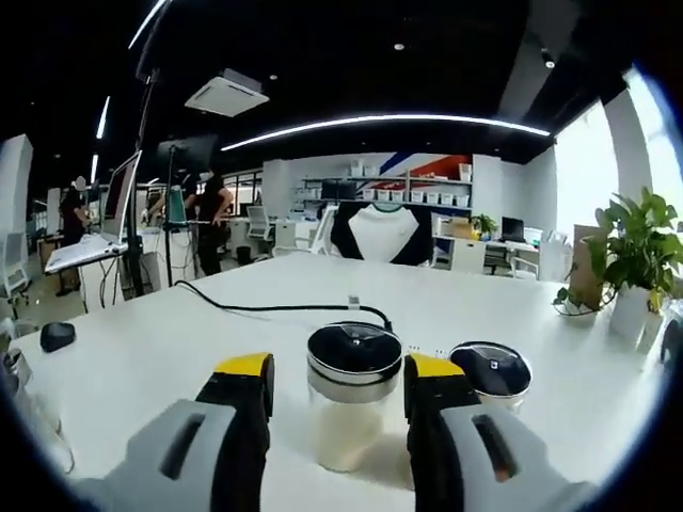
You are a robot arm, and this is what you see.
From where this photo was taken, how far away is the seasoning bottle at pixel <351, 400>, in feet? 0.3 feet.
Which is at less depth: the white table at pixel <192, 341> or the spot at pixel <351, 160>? The white table at pixel <192, 341>.
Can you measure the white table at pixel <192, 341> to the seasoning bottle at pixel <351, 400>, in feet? 1.0 feet.
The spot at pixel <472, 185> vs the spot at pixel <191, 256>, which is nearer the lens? The spot at pixel <191, 256>.
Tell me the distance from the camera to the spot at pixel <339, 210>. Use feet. 3.6 feet.
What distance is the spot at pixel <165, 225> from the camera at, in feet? 4.5 feet.
